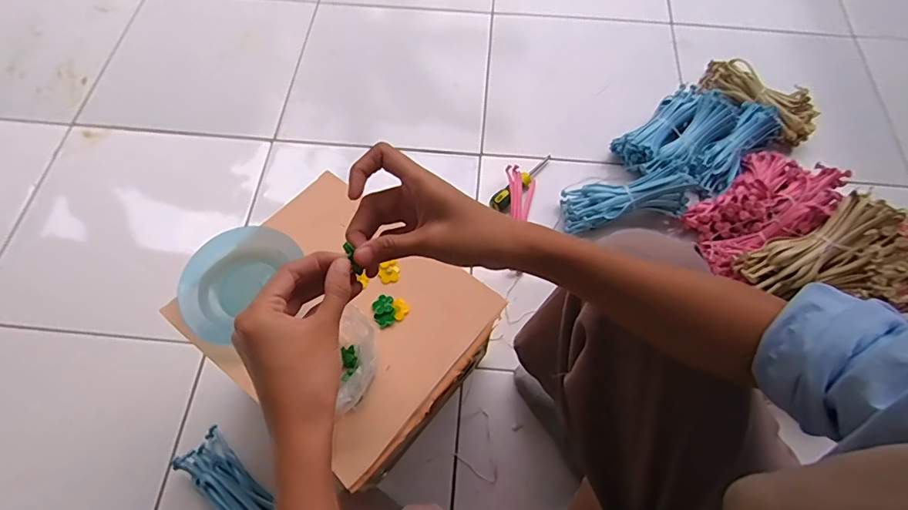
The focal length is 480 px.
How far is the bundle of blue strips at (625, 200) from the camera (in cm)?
81.2
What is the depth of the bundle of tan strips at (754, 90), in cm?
91.3
